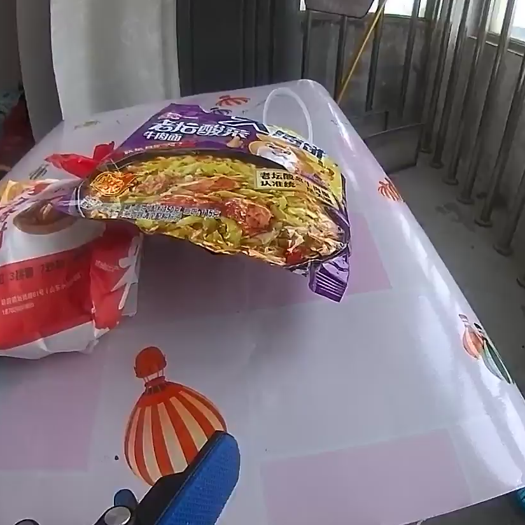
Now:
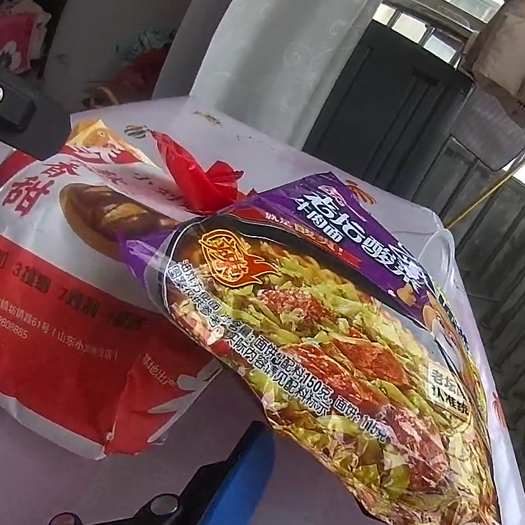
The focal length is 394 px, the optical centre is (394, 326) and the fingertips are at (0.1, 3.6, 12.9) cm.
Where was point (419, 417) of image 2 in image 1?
[245, 198]
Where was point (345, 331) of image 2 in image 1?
[190, 180]
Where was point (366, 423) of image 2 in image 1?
[204, 212]
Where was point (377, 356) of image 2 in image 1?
[214, 182]
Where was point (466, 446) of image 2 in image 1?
[291, 202]
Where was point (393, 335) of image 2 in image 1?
[225, 167]
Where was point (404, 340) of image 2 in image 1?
[235, 167]
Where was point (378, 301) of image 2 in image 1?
[212, 156]
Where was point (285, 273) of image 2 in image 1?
[145, 172]
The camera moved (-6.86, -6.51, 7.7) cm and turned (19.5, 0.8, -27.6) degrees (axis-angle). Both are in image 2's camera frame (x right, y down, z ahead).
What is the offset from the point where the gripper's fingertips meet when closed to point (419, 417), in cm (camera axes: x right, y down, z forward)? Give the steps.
Match in image 1: (245, 198)
Lens distortion: too large to triangulate
Depth ≈ 13.5 cm
Right of the camera = (x − centre x) × depth / focal length = (419 − 394) × 13.5 / 394 = 0.9 cm
Down from the camera = (y − centre y) × depth / focal length = (417 − 326) × 13.5 / 394 = 3.1 cm
Offset = (right, down, depth) − fingertips = (0.9, 3.1, 13.5) − (0.1, 3.6, 12.9) = (0.8, -0.5, 0.6) cm
If I closed now, would that point be between the fingertips? maybe
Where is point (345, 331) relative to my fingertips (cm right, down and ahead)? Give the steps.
Match in image 1: (190, 180)
Lens distortion: too large to triangulate
Depth ≈ 14.1 cm
Right of the camera = (x − centre x) × depth / focal length = (345 − 394) × 14.1 / 394 = -1.8 cm
Down from the camera = (y − centre y) × depth / focal length = (331 − 326) × 14.1 / 394 = 0.2 cm
Offset = (right, down, depth) − fingertips = (-1.8, 0.2, 14.1) − (0.1, 3.6, 12.9) = (-1.9, -3.4, 1.2) cm
If I closed now, would that point be between the fingertips? no
